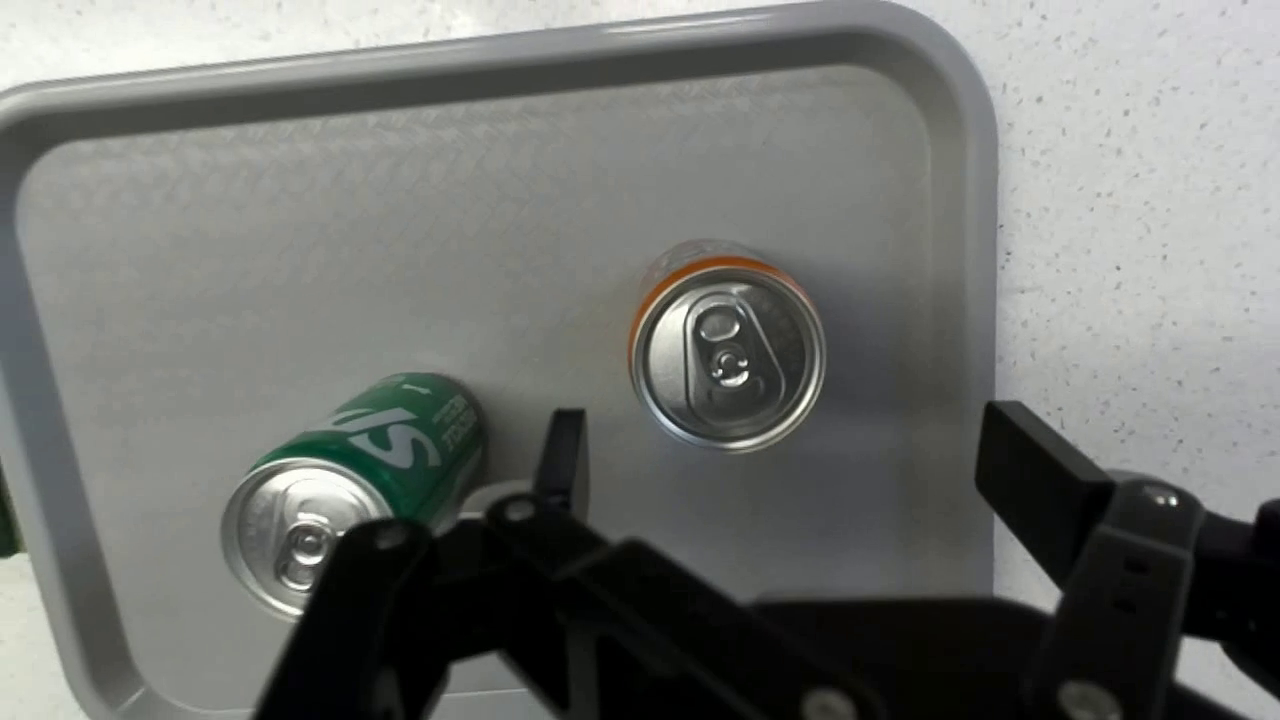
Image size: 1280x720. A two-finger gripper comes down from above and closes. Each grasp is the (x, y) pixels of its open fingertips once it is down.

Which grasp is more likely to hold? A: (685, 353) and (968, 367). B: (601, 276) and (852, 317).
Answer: B

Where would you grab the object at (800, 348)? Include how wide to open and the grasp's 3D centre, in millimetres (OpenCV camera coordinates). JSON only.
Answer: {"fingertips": [[606, 382], [830, 285]], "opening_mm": 76, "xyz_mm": [22, -5, 229]}

